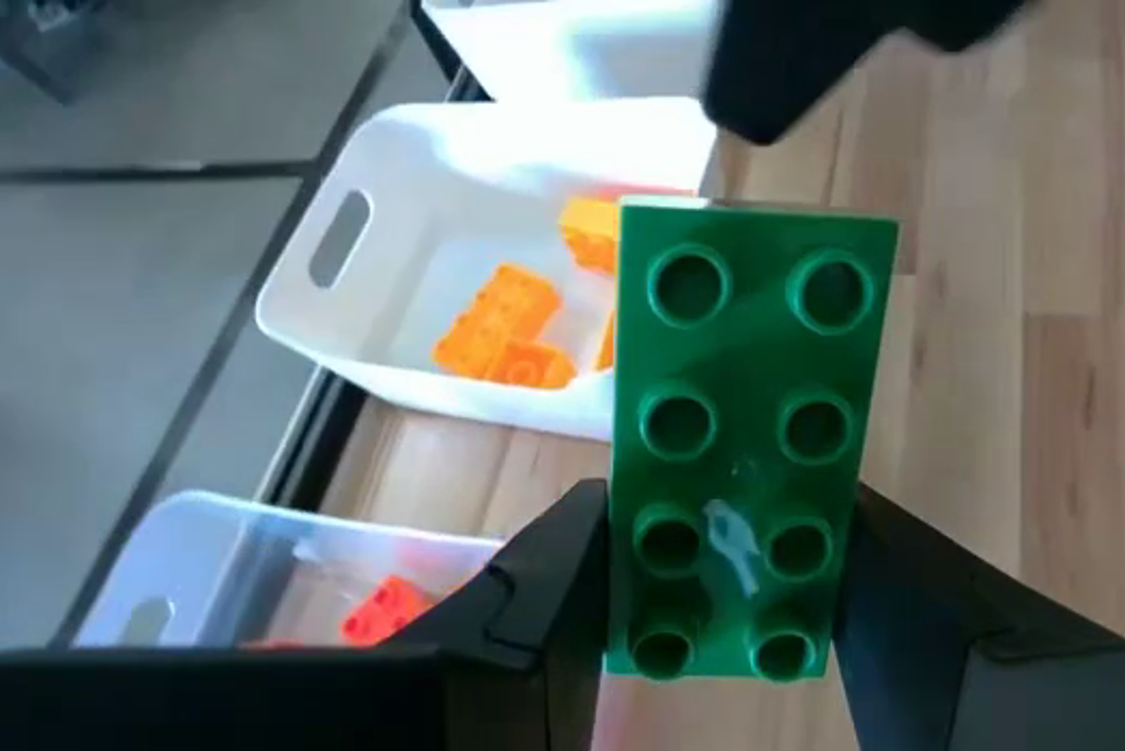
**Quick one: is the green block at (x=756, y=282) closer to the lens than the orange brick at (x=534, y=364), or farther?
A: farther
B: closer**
B

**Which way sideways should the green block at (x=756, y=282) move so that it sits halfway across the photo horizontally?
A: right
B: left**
B

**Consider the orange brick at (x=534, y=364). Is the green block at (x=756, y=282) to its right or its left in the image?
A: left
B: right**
B

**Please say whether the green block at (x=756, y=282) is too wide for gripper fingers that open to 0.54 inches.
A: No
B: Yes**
B

